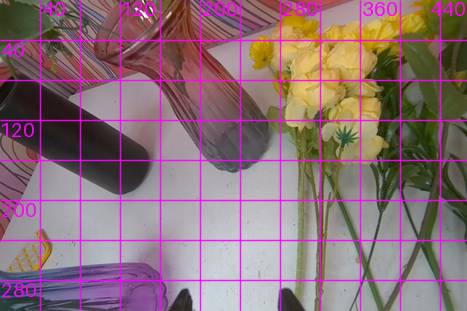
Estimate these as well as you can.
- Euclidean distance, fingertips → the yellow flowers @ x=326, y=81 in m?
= 0.215
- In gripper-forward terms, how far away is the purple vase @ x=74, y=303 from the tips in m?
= 0.085
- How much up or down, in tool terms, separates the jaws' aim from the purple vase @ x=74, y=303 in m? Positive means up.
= -0.125
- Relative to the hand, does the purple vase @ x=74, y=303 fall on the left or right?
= left
